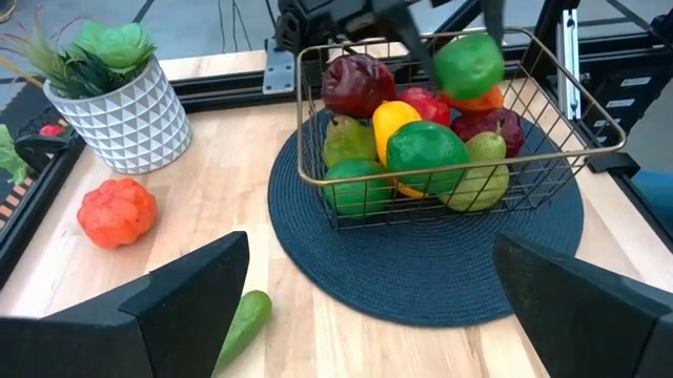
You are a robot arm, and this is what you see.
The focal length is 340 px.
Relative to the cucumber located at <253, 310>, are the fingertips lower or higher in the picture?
higher
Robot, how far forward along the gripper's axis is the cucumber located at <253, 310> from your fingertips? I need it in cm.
15.7 centimeters
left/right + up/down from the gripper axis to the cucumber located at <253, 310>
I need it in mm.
88 millimeters to the left; 151 millimeters down
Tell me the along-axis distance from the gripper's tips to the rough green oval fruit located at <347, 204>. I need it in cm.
21.7 centimeters
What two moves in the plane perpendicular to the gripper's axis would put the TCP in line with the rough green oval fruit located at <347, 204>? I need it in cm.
0.3 centimeters to the left; 7.1 centimeters down
